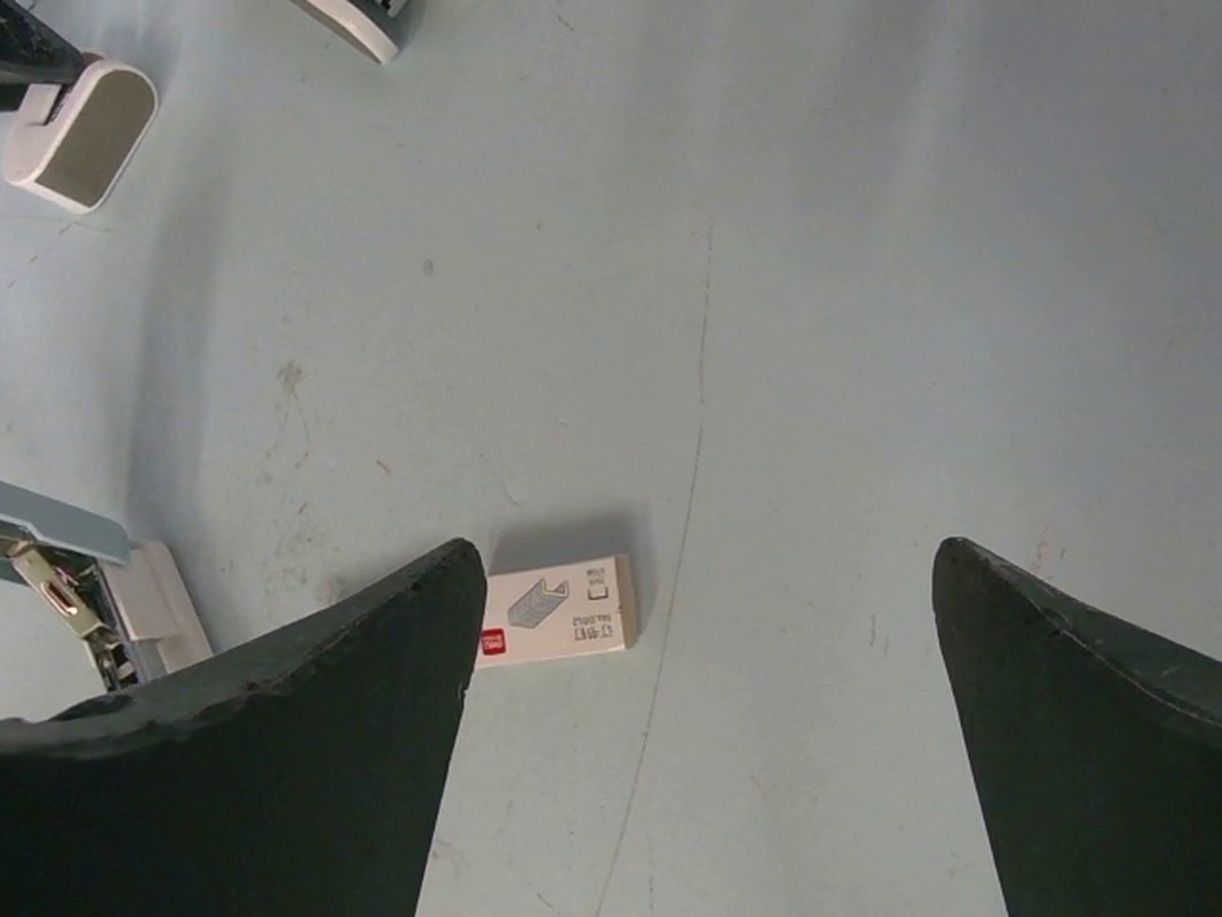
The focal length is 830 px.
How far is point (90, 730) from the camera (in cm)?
6.9
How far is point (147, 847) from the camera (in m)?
0.062
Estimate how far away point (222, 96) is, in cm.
34.4
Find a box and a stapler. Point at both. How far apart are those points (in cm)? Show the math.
Box: pixel (556, 612), depth ≈ 27.1 cm
Stapler: pixel (54, 554), depth ≈ 28.7 cm
Gap across the image ≈ 18.2 cm
Depth gap = 28.7 - 27.1 = 1.6 cm
Total distance = √(gap across the image² + depth gap²) = √(18.2² + 1.6²) = 18.3 cm
